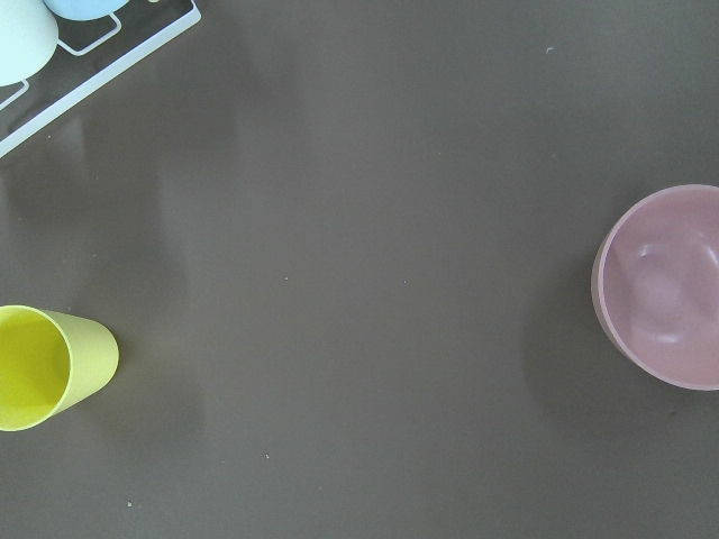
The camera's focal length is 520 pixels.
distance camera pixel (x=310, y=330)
around 39.2 cm
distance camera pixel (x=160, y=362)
around 39.1 cm
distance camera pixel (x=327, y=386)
around 38.8 cm
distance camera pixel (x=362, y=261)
around 39.5 cm
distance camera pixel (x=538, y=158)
around 40.1 cm
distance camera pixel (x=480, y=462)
around 38.3 cm
